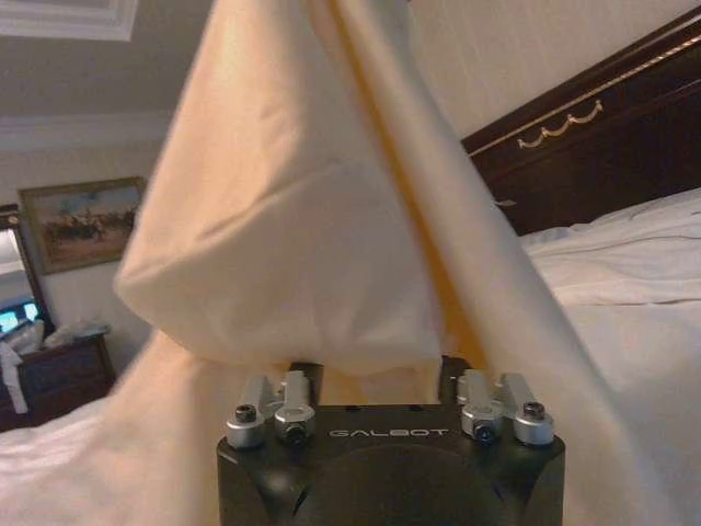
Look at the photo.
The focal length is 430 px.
Input: What's the as-the-crow-flies distance from the point at [667, 106] to the point at [112, 73]?
A) 7.52 metres
B) 3.11 metres
C) 4.83 metres
D) 2.00 metres
Output: B
Input: Along the viewing direction, how far away is the point at [685, 340]?
A) 0.44 metres
B) 0.87 metres
Output: A
Input: what is distance of the point at [103, 174] to the camera
A) 3.28 metres
B) 6.98 metres
C) 2.25 metres
D) 4.79 metres
Output: A
Input: Can you tell how far the point at [516, 47] is from the camera?
A) 3.53 metres
B) 7.05 metres
C) 14.08 metres
D) 1.77 metres
Output: D
Input: Quick one: the point at [112, 73] or the point at [530, 197], which is farther out from the camera?
A) the point at [112, 73]
B) the point at [530, 197]
Output: A
